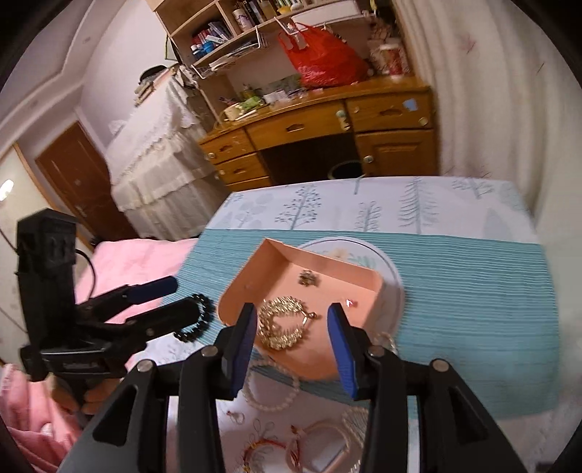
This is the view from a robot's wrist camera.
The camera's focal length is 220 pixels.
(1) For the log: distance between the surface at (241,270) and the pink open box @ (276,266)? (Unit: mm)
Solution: 57
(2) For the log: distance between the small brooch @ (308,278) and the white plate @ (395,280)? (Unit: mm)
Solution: 112
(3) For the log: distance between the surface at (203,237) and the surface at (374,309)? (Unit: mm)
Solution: 413
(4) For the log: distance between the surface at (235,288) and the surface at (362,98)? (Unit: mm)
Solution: 809
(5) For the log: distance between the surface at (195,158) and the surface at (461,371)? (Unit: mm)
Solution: 1461
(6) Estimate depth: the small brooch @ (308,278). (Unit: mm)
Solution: 292
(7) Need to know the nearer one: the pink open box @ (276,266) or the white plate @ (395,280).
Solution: white plate
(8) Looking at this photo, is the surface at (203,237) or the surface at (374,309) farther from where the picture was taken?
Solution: surface at (203,237)
